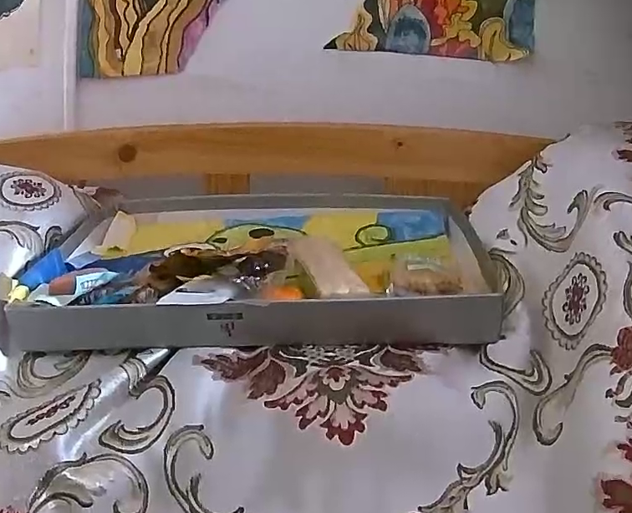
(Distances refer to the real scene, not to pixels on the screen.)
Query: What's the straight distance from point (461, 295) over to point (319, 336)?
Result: about 9.7 centimetres
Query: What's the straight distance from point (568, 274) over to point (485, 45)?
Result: about 36.6 centimetres
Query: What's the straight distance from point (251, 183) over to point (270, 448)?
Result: about 36.8 centimetres
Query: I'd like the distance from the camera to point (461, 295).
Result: about 39.7 centimetres
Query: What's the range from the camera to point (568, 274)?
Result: about 43.2 centimetres
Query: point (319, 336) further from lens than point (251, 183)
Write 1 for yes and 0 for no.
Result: 0
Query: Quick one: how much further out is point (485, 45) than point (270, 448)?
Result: about 34.4 centimetres
